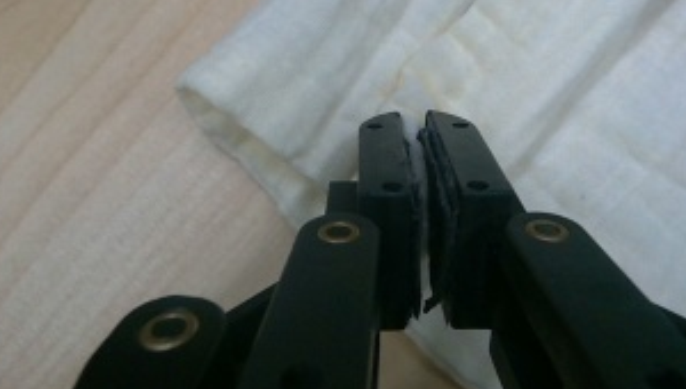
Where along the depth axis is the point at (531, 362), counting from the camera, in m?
0.069 metres

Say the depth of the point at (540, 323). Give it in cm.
6.2 centimetres

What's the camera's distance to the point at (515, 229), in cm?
7.4 centimetres

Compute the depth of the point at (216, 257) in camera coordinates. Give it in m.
0.113 metres

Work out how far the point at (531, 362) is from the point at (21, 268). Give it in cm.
10.9 centimetres

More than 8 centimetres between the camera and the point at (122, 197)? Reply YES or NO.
YES

